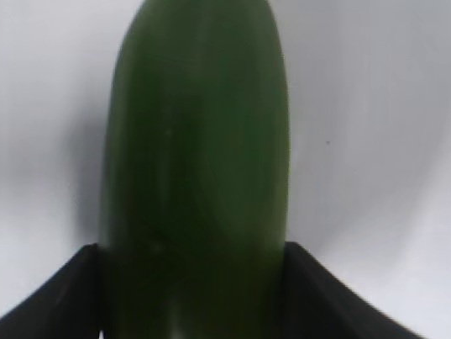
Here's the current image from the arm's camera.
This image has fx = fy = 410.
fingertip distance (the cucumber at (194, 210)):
1.5 inches.
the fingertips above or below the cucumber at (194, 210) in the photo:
Below.
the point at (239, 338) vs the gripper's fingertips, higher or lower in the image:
Lower.
